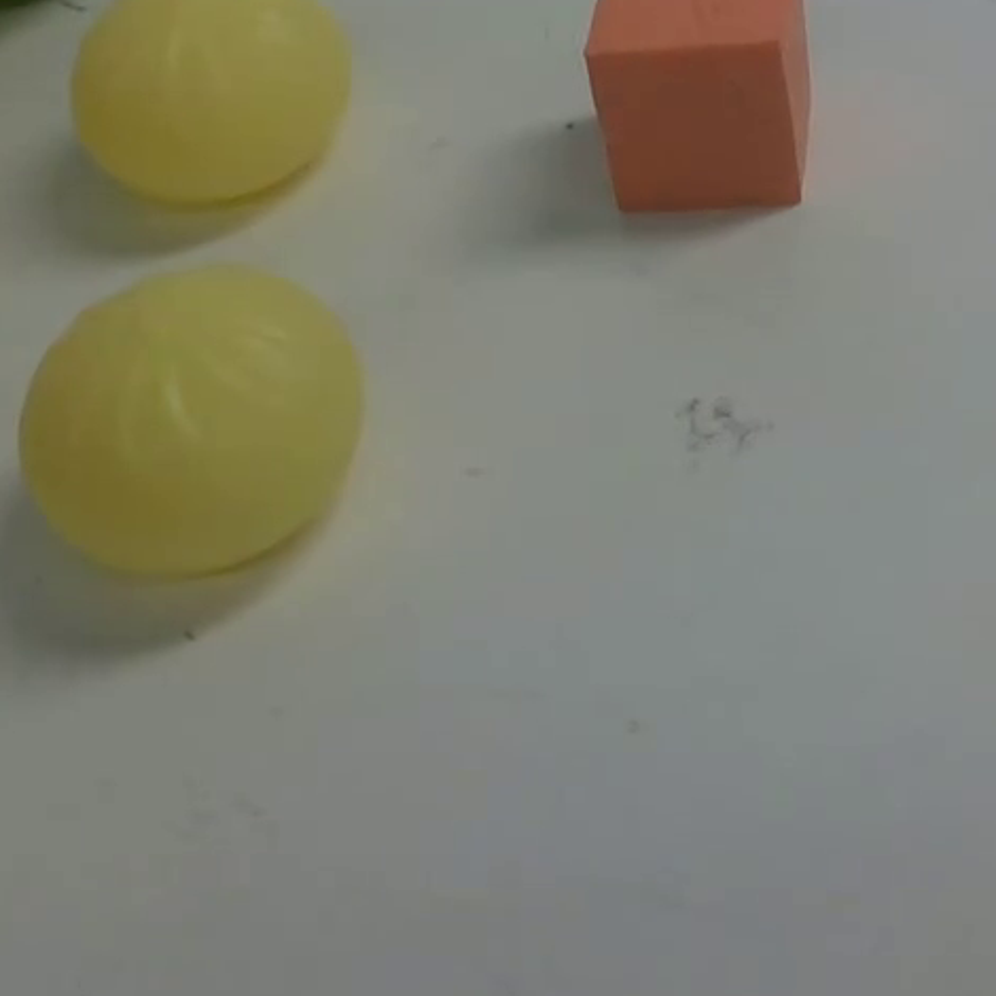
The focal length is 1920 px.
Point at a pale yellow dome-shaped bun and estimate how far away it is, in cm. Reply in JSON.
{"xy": [196, 386], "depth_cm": 29.0}
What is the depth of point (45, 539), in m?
0.322
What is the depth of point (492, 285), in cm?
34.8
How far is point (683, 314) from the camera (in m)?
0.332
